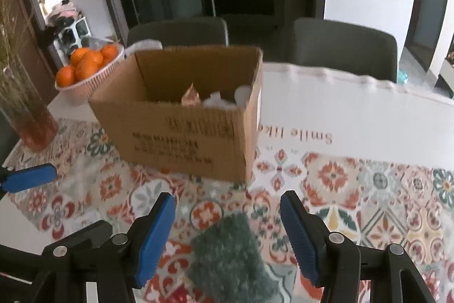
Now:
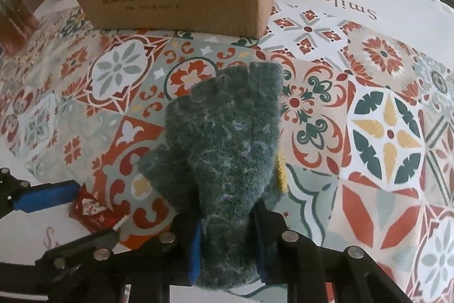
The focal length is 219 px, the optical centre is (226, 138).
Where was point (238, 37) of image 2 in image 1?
[233, 182]
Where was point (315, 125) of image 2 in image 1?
[282, 238]
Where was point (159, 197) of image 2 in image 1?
[196, 286]
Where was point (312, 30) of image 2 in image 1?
[282, 170]
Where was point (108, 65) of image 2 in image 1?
[143, 197]
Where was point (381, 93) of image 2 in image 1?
[327, 209]
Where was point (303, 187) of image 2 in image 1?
[276, 274]
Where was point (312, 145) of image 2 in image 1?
[281, 251]
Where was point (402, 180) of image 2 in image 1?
hidden
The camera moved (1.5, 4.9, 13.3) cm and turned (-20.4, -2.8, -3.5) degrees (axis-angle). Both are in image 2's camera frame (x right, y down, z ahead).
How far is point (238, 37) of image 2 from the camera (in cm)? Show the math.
Match in image 1: (233, 182)
Lens distortion: too large to triangulate
Estimated depth: about 20.2 cm
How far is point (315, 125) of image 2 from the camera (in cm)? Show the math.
Match in image 1: (282, 238)
Lens distortion: too large to triangulate
Estimated depth: about 15.9 cm
